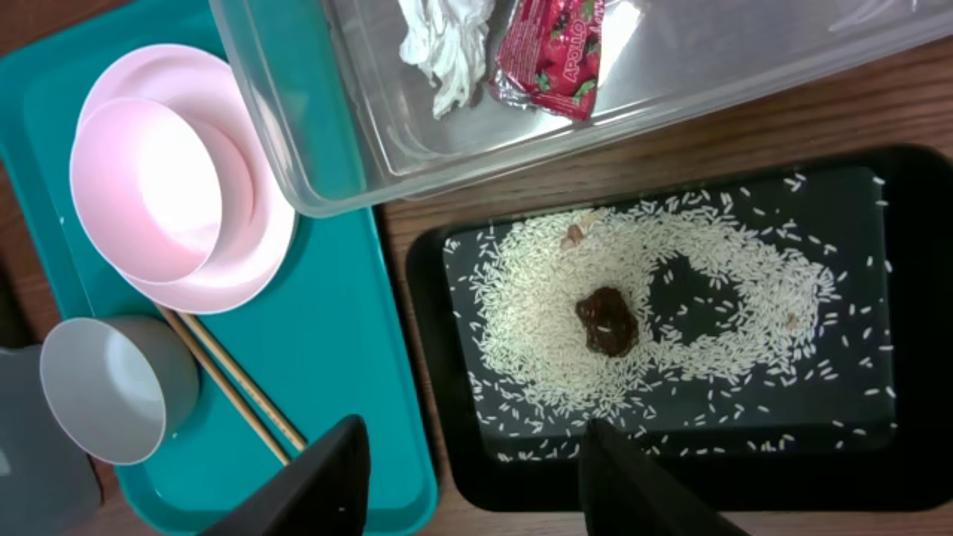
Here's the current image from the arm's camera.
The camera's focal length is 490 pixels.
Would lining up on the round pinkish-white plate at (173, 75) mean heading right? no
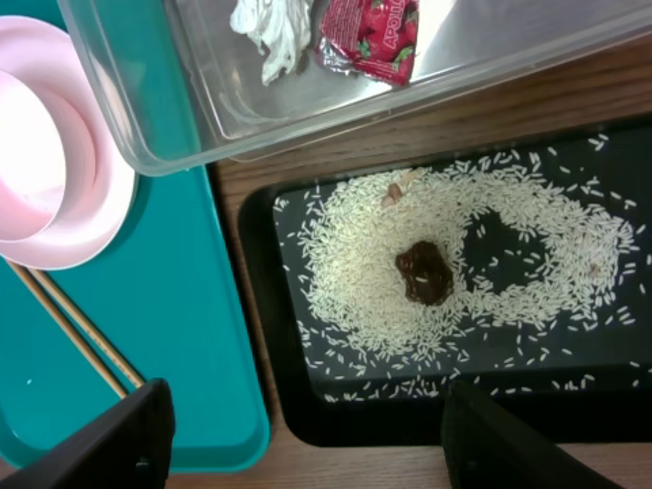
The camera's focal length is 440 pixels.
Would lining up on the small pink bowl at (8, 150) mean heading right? no
